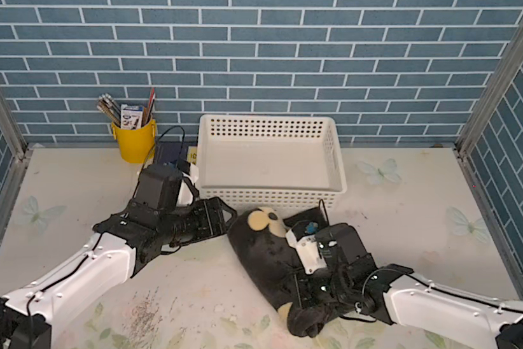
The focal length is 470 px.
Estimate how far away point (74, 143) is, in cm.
125.8
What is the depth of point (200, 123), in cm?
117.8
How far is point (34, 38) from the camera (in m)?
1.026
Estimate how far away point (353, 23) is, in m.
0.997
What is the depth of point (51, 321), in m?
0.476
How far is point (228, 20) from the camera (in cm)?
99.4
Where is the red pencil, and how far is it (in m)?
(152, 96), 1.129 m
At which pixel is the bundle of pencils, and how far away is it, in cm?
(105, 103), 107.4 cm
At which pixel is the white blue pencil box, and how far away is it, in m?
(132, 116), 1.071 m
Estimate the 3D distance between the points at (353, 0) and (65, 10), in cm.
59.6
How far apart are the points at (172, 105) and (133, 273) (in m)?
0.621
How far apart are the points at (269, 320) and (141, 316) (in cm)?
25.4
